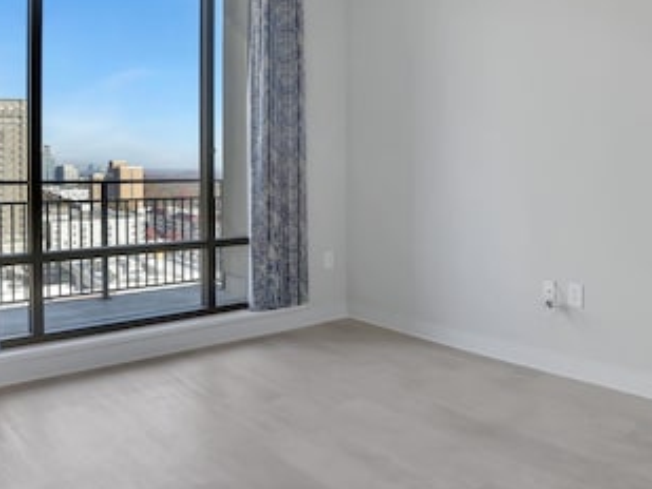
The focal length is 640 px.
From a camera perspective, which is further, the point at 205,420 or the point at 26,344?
the point at 26,344

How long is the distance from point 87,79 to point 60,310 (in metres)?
1.67

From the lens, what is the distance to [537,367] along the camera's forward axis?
3536 millimetres

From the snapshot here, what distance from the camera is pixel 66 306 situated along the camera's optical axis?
486 cm

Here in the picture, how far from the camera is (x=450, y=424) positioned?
9.30 ft

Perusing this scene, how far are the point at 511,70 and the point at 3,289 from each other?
3.13 m

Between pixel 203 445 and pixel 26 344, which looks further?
pixel 26 344

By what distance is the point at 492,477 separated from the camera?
2356mm

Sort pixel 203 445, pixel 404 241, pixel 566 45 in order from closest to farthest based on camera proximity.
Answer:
pixel 203 445, pixel 566 45, pixel 404 241

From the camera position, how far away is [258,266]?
4291mm

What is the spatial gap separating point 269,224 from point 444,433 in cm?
200

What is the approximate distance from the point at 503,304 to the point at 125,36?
3.37 meters

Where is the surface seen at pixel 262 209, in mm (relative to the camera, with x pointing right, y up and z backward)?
(-410, 245, -4253)

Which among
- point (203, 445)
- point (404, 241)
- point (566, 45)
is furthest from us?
point (404, 241)

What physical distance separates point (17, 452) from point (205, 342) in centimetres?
152

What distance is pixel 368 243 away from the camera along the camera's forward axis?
181 inches

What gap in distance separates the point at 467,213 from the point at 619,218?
0.98m

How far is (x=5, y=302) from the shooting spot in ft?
12.9

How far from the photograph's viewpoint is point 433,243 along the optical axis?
4.11 meters

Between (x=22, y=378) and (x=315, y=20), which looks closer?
(x=22, y=378)

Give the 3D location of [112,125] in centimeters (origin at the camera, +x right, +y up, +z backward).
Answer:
(-151, 86, -457)

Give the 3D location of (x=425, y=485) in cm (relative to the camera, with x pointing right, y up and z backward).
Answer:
(35, -83, -231)

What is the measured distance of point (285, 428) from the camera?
283 cm
